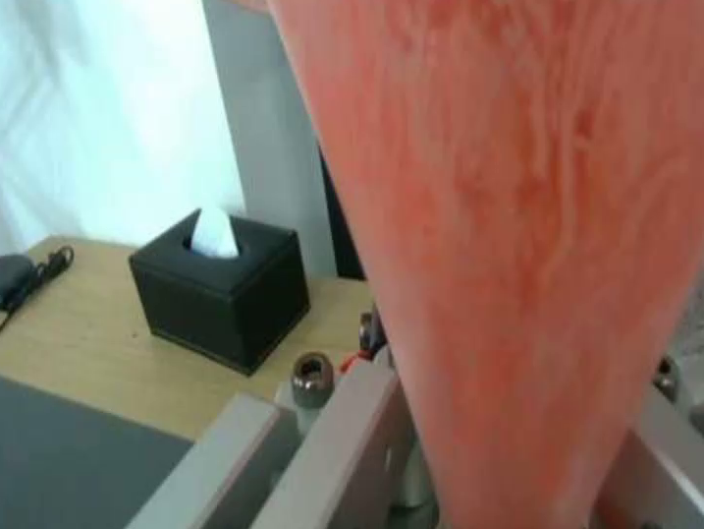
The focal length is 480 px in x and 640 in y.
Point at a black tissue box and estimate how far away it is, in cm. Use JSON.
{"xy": [230, 309], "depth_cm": 55.2}
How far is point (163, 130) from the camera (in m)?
0.765
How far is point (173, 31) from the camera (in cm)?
68.8
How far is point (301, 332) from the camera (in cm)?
63.5
